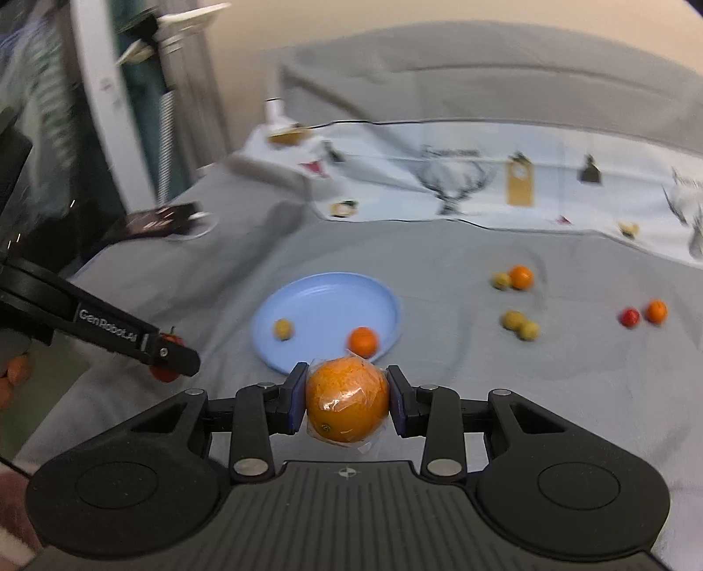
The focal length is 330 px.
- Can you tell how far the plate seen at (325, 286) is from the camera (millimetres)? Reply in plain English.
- 494mm.
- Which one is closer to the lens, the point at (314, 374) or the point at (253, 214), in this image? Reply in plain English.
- It looks like the point at (314, 374) is nearer.
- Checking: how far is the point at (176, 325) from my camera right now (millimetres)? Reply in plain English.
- I'd estimate 394mm.
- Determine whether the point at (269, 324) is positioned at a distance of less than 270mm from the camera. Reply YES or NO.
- NO.
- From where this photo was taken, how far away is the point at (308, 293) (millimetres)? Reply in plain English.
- 487mm, roughly.
